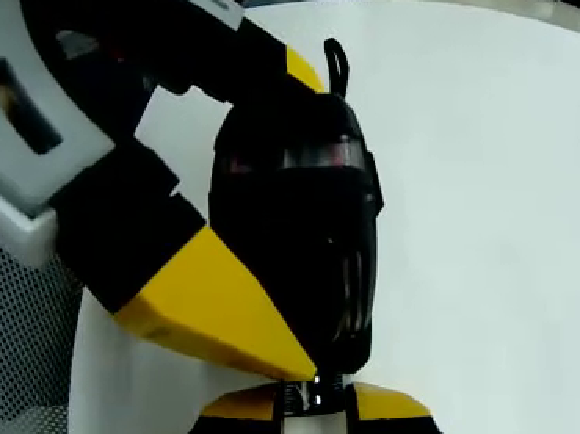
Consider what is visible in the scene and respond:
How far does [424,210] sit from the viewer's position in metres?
0.165

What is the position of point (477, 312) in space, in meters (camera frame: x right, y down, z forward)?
(0.086, 0.044, 0.131)

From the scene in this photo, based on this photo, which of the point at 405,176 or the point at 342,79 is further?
the point at 342,79

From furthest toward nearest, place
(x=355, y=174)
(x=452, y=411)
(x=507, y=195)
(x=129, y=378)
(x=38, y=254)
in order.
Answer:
(x=507, y=195), (x=129, y=378), (x=452, y=411), (x=355, y=174), (x=38, y=254)

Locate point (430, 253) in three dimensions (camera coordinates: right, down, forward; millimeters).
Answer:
(68, 17, 151)

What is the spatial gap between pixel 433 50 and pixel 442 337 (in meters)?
0.258

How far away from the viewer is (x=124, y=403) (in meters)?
0.125

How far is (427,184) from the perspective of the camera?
0.573 feet

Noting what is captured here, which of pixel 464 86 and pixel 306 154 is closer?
pixel 306 154

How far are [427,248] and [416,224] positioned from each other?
1.4 centimetres

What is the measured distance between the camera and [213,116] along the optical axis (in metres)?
0.231

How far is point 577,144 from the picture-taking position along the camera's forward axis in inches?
7.21

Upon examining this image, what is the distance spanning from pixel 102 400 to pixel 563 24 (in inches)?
163.57

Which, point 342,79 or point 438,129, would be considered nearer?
point 438,129

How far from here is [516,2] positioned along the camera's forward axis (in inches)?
93.31

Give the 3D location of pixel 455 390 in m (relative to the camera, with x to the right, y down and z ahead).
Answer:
(0.069, 0.073, 0.113)

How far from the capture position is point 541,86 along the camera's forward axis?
0.743ft

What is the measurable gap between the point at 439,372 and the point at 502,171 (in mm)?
130

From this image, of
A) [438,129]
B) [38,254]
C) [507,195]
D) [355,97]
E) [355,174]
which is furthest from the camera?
[355,97]

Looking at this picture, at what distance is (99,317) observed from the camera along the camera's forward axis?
151 mm

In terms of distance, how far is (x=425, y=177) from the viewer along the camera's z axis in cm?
17.7

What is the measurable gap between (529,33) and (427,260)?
38.6cm

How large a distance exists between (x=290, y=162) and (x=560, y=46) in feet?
1.510
